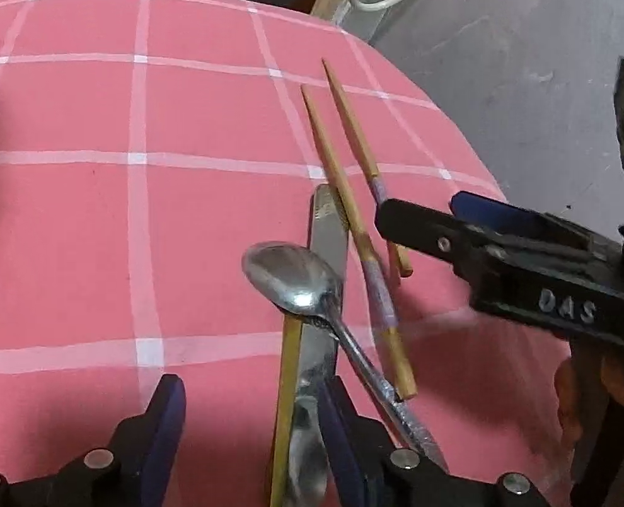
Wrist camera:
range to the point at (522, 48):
56.2 centimeters
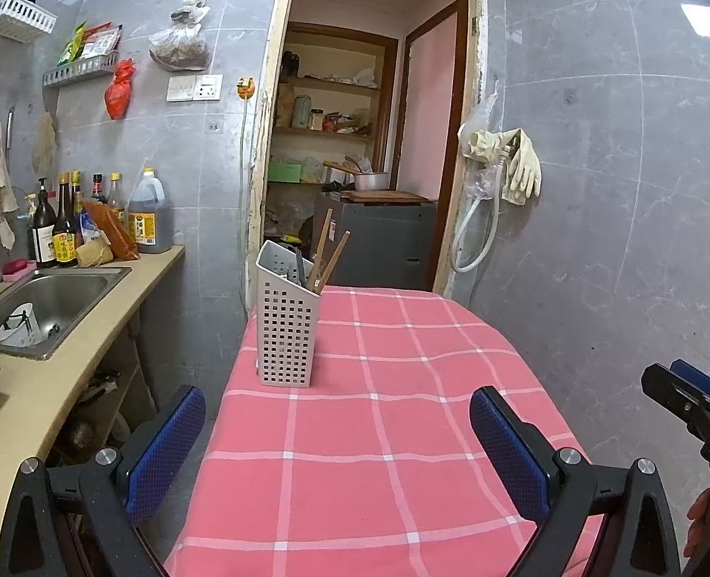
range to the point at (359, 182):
173.0 centimeters
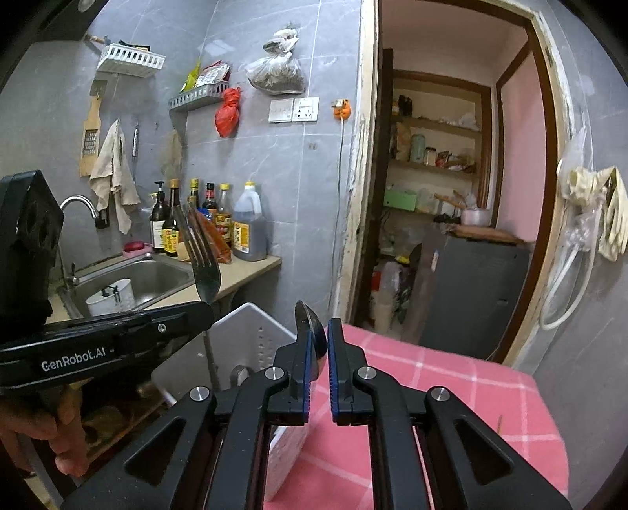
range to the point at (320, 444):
22.8 centimeters
